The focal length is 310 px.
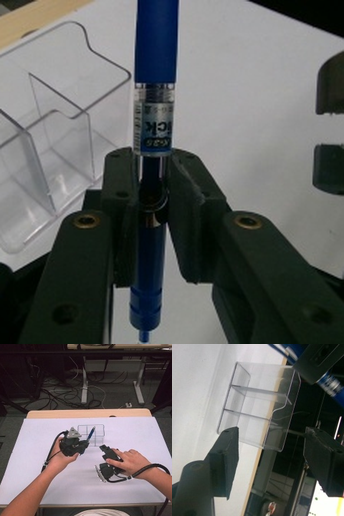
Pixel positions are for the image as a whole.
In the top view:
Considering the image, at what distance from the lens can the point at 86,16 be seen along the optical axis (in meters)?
0.391

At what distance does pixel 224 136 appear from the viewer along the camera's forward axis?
0.993 feet

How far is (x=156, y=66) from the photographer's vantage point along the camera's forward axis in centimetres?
7.6

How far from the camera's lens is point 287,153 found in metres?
0.301

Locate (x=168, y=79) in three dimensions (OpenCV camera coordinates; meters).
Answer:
(-0.001, -0.023, 0.078)

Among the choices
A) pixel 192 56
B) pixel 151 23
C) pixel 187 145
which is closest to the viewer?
pixel 151 23

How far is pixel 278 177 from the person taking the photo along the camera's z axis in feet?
0.933

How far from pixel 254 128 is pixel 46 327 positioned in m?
0.295

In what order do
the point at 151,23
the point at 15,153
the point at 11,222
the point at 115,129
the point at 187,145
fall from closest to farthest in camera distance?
the point at 151,23
the point at 15,153
the point at 11,222
the point at 115,129
the point at 187,145

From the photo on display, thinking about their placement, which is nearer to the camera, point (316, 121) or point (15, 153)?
point (15, 153)

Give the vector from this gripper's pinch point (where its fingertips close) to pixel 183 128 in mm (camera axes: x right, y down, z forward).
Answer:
(15, -44, 190)

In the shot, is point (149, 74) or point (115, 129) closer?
point (149, 74)

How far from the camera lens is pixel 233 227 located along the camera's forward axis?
2.91 inches

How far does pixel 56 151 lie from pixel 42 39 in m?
0.080

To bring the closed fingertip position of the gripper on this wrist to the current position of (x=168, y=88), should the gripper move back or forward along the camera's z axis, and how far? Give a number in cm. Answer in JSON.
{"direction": "back", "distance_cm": 3.4}

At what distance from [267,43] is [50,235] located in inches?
13.53

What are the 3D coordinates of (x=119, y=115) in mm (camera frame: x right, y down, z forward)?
(-38, -41, 221)

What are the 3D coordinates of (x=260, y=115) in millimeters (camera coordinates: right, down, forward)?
(87, -57, 327)

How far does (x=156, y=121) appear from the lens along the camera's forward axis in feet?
0.259

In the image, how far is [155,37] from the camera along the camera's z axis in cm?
7.4

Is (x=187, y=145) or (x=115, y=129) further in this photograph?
(x=187, y=145)

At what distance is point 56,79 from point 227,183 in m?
0.161

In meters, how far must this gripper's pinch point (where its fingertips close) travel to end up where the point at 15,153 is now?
0.086

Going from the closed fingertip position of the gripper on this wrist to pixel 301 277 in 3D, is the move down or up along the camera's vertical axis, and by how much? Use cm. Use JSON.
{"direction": "down", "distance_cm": 1.7}

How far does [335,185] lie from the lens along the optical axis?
0.478 ft

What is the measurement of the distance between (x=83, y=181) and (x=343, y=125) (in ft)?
0.862

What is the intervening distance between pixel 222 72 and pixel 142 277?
0.299 m
